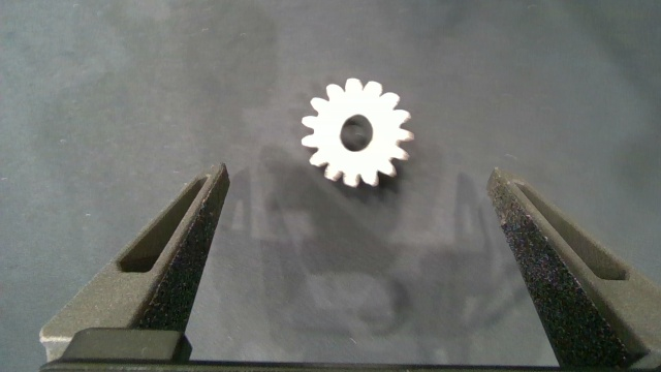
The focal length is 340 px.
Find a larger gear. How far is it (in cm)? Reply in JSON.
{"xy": [354, 102], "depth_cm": 13.3}
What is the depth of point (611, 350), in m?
0.067
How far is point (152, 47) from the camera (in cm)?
15.2
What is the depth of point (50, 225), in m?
0.155
